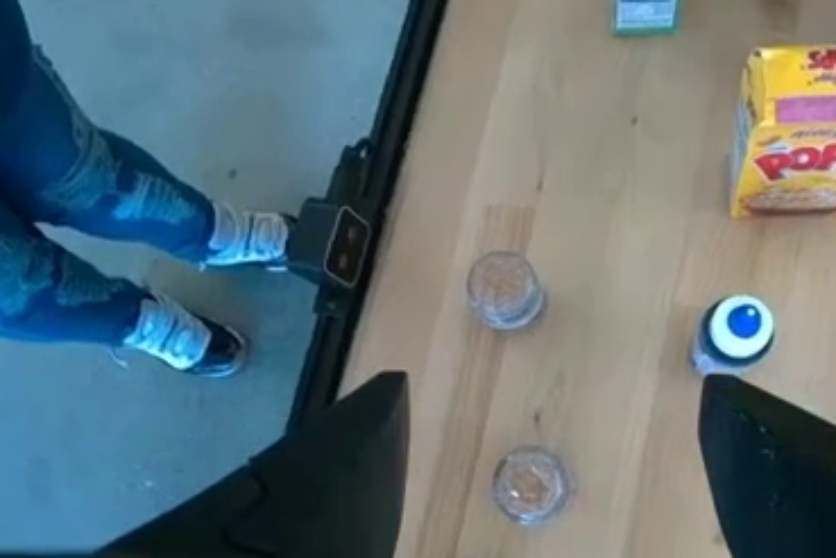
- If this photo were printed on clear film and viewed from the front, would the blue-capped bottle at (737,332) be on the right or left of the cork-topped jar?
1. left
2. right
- 2
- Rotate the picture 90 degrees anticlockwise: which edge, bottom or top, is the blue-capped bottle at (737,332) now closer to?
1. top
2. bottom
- 1
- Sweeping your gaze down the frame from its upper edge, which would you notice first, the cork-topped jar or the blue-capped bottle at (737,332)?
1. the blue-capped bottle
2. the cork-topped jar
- 1
